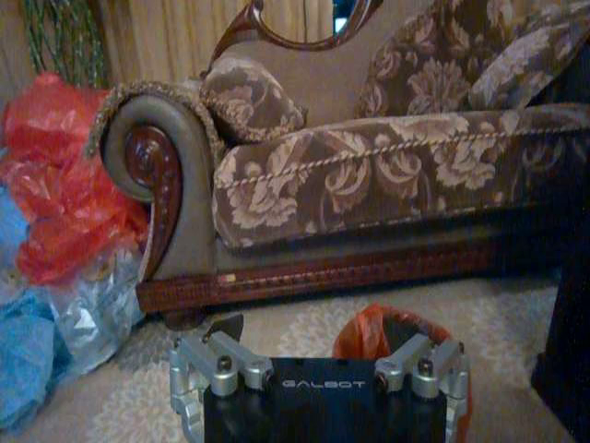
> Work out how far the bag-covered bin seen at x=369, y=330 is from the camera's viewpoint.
I'd say 593 mm.
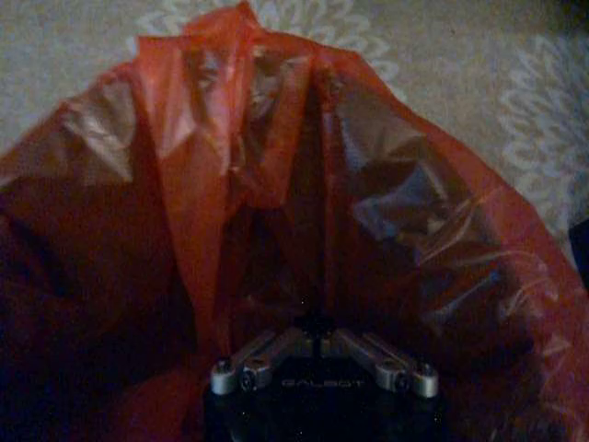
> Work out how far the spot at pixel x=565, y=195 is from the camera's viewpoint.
I'd say 454 mm.
